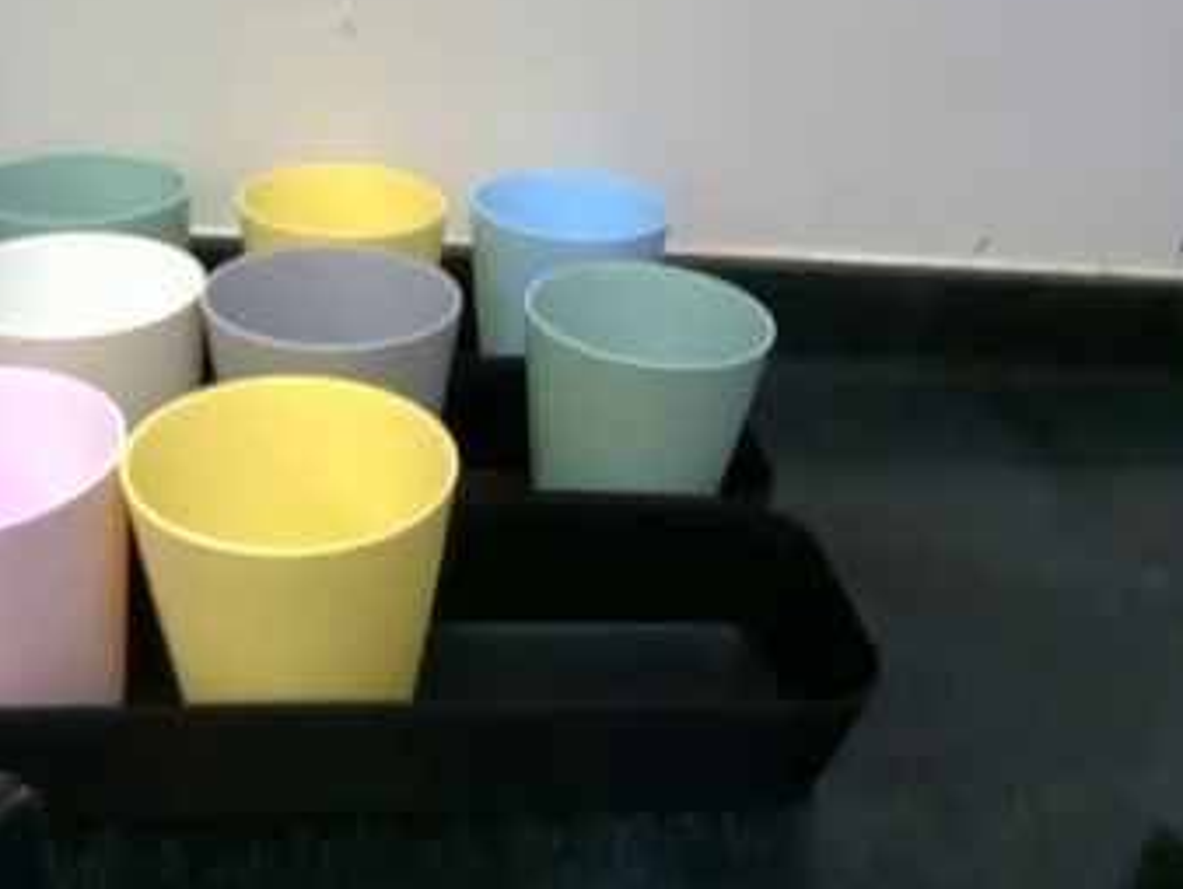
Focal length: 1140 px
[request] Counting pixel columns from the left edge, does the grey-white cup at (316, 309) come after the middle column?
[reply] no
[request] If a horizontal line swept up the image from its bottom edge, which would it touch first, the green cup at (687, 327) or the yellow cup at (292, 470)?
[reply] the yellow cup
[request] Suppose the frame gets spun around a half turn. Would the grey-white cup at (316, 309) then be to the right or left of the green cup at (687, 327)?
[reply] right
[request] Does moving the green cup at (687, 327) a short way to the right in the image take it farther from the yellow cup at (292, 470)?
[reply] yes
